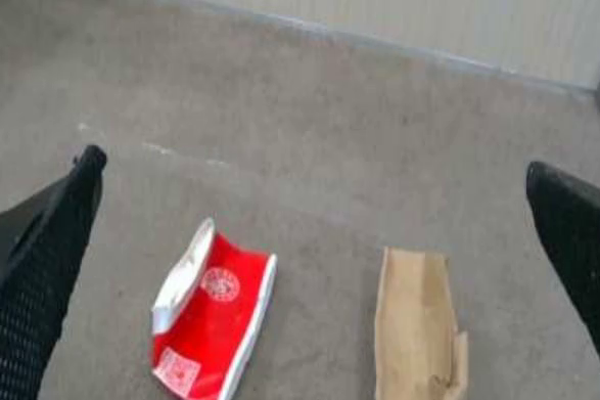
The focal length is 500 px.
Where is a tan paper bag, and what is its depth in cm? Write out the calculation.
Location: (419, 343)
Edges: (376, 375), (467, 372)
Apparent size = √((467 - 376)² + (375 - 372)²) = 91 px
Physical size ≈ 7.6 cm
Distance = focal length · physical size / apparent size = 500 · 7.6 / 91 = 41.8 cm
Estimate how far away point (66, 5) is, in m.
0.965
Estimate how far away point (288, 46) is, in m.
0.956
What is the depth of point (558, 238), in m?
0.109
